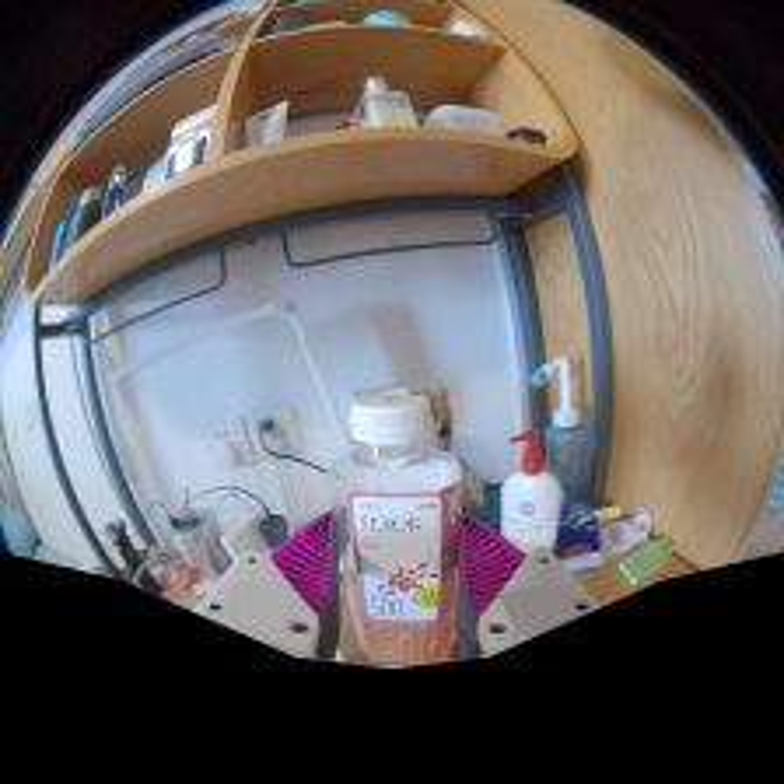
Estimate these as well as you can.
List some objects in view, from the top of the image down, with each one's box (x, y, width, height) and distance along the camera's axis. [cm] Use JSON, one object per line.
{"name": "clear bottle with liquid", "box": [532, 357, 56, 154], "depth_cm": 38.2}
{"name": "white wall socket", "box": [262, 406, 42, 49], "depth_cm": 48.0}
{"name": "white wall socket", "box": [203, 416, 56, 53], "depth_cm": 45.9}

